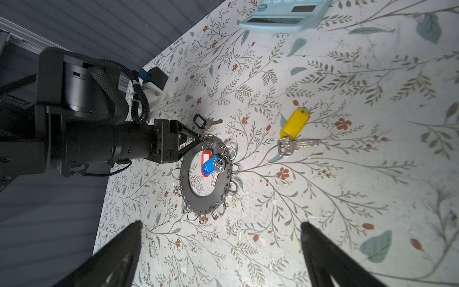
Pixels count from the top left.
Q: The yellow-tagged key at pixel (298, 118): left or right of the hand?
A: right
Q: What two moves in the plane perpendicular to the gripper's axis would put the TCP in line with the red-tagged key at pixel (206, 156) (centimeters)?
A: 2.6cm left / 8.2cm down
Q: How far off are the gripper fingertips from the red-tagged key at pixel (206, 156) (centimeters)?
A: 22.5cm
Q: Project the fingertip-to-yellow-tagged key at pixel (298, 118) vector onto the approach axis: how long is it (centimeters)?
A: 14.7cm
